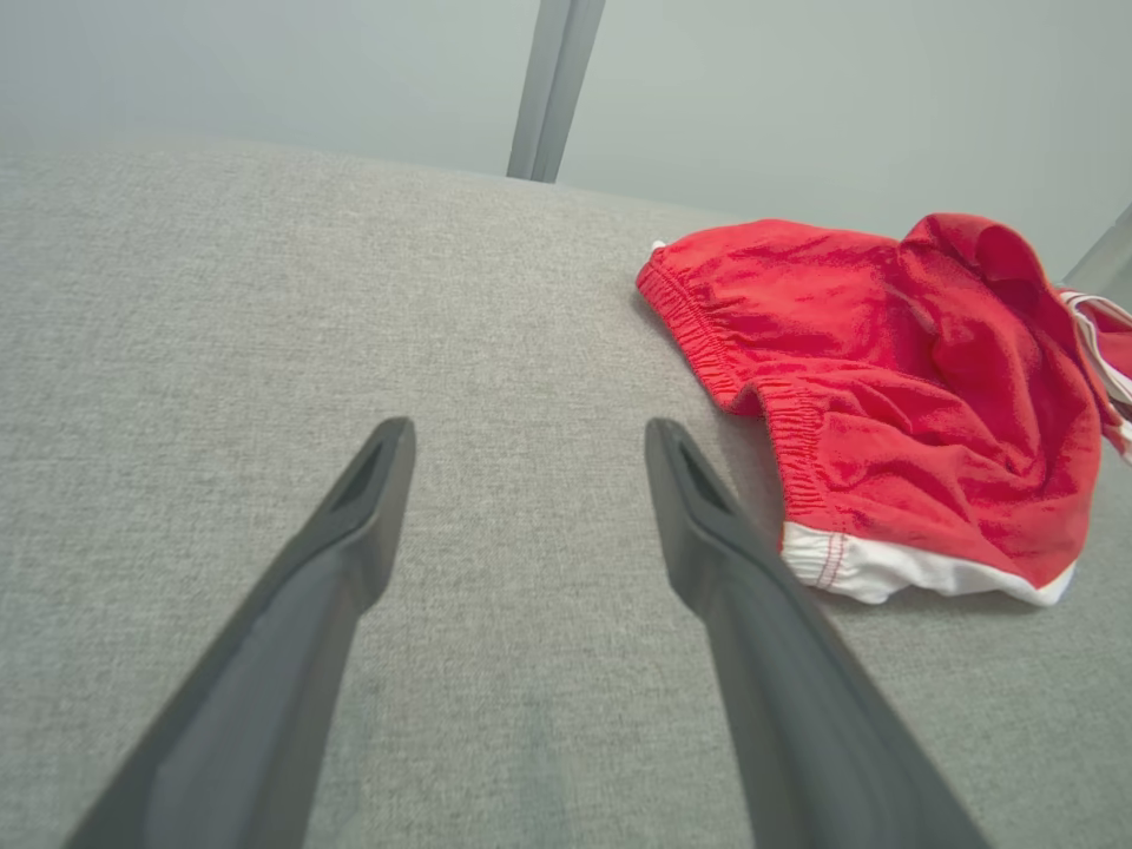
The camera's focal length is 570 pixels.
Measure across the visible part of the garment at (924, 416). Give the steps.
True span ~ 17.8 cm
Edge pixels: (824, 229), (1022, 598)
Span in pixels = sqrt((1022 - 824)**2 + (598 - 229)**2) = 419 px
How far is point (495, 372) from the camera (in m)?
0.24
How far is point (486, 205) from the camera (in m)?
0.36
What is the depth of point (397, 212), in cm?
32.6
